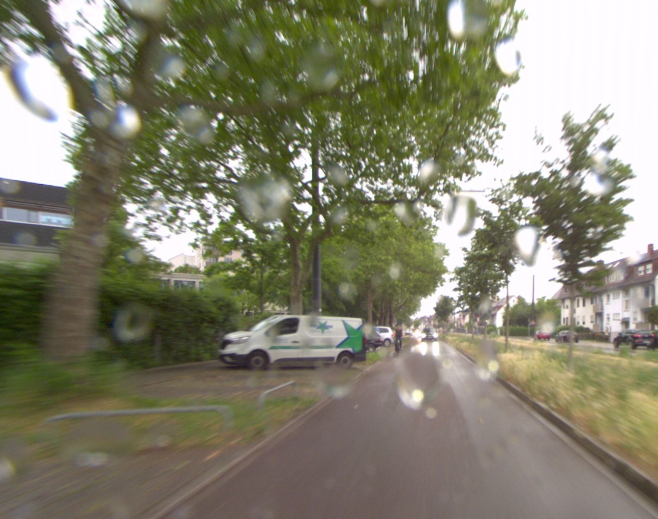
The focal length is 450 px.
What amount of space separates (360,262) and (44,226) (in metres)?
24.4

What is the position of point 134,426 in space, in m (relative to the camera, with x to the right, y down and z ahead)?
(-2.33, 2.10, 5.98)

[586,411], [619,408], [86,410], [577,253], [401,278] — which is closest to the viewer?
[619,408]

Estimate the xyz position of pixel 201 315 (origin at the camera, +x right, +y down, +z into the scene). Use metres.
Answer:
(-4.69, 2.31, 18.94)

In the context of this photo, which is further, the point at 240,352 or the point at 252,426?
the point at 240,352

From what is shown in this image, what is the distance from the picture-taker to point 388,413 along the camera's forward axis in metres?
8.49

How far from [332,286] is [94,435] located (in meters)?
31.2

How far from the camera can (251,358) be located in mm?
15183

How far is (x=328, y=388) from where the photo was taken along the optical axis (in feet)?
39.8

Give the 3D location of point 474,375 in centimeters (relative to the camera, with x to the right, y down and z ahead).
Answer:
(518, 402, 1476)

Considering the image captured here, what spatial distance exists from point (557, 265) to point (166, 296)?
1261cm

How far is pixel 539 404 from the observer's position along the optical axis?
774 centimetres

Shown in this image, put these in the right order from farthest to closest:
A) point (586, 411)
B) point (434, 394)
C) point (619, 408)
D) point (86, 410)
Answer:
point (434, 394) → point (86, 410) → point (586, 411) → point (619, 408)

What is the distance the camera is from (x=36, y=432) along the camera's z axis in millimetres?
6642

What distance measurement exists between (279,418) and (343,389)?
4230mm

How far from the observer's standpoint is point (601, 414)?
5.89m

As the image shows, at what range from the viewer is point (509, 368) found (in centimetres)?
1090

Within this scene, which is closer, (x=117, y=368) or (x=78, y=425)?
(x=78, y=425)

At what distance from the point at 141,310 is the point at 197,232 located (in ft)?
17.8

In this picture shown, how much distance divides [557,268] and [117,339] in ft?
40.1

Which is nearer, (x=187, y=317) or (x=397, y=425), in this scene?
(x=397, y=425)

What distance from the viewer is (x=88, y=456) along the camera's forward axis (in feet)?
19.4

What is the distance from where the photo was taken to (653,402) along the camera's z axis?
613 centimetres
